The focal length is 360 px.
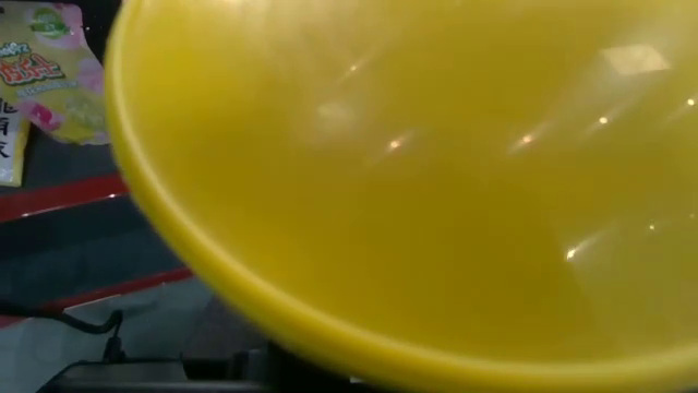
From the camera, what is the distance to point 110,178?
551 mm

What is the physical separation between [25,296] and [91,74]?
0.68 m

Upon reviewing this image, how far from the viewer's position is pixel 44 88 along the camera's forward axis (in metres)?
0.47

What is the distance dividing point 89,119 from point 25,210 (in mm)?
174

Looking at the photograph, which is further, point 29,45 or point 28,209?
point 28,209

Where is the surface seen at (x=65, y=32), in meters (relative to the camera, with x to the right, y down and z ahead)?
(-0.333, -0.196, 0.422)

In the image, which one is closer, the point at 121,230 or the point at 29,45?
the point at 29,45

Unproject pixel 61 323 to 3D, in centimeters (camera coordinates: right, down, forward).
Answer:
(-72.6, 32.4, 90.8)

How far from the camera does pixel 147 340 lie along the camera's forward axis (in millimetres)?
955

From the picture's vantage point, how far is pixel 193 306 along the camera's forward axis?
1.00 metres

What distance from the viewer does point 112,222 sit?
2.970 ft

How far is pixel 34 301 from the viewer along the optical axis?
0.84 metres

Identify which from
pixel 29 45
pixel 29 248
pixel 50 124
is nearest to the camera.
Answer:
pixel 29 45

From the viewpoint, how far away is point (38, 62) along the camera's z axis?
17.43 inches

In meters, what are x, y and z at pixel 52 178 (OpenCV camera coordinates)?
(-0.439, -0.027, 0.532)

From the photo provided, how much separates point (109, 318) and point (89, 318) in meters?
0.05

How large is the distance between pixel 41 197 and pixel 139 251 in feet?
1.29

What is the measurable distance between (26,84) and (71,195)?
0.17 metres

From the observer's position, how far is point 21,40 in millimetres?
425

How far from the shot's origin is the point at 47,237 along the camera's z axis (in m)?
0.88

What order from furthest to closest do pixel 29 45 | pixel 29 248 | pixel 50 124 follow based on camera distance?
pixel 29 248 > pixel 50 124 > pixel 29 45

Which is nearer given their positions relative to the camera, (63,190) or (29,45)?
(29,45)

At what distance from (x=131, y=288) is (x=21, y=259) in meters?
0.26
